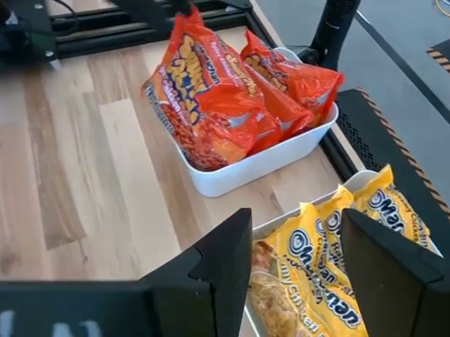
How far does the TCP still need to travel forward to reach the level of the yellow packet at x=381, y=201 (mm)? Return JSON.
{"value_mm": 176}
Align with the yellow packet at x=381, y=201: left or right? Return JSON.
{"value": "right"}
